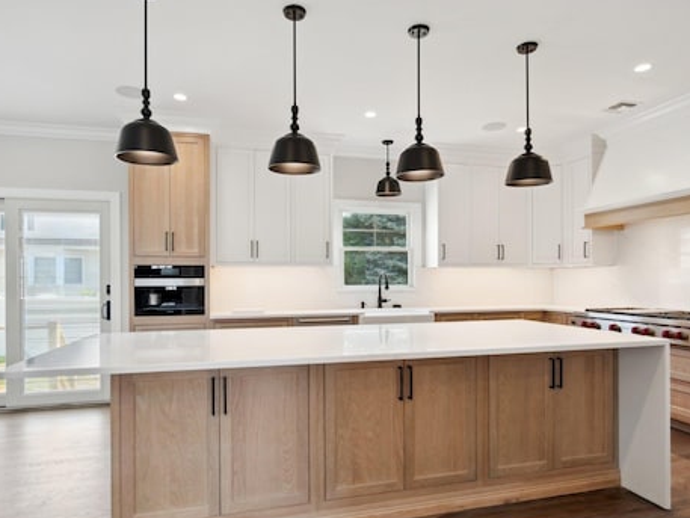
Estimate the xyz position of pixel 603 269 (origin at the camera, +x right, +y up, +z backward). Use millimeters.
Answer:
(2820, -122, -5424)

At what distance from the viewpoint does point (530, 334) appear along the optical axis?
290 centimetres

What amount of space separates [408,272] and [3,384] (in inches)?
169

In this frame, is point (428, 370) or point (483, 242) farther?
point (483, 242)

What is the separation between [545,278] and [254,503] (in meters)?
5.04

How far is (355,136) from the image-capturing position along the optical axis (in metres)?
5.14

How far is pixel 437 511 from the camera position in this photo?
98.9 inches

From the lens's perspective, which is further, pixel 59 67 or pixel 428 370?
pixel 59 67

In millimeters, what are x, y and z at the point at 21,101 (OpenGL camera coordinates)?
(-2579, 1247, -4002)

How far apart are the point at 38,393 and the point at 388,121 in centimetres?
417

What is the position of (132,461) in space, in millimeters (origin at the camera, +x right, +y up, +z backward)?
(-953, -907, -2169)

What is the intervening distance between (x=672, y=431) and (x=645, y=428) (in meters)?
1.70

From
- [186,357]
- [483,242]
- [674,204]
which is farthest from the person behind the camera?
[483,242]

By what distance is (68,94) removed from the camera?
384 centimetres

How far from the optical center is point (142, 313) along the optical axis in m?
4.27

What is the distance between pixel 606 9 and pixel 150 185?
3562 mm

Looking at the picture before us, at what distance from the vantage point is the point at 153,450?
2206mm

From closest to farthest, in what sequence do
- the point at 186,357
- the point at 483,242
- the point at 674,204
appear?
the point at 186,357, the point at 674,204, the point at 483,242

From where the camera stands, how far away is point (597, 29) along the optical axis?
2.95 metres

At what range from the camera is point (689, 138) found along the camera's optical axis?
13.2 ft

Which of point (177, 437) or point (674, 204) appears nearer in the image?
point (177, 437)

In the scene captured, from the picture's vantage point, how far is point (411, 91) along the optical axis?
153 inches

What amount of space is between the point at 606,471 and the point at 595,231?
2.98 meters
